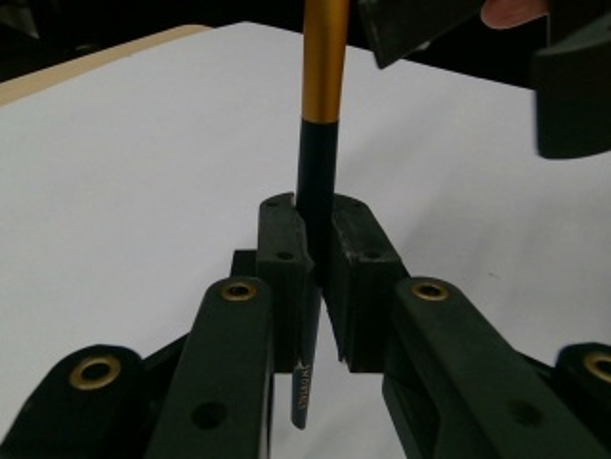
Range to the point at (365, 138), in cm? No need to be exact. 33
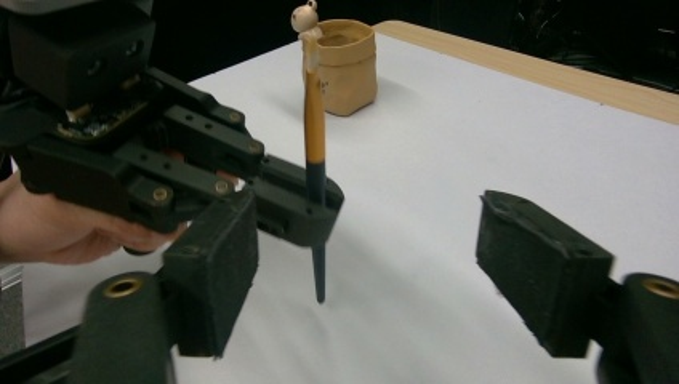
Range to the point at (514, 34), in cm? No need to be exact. 151
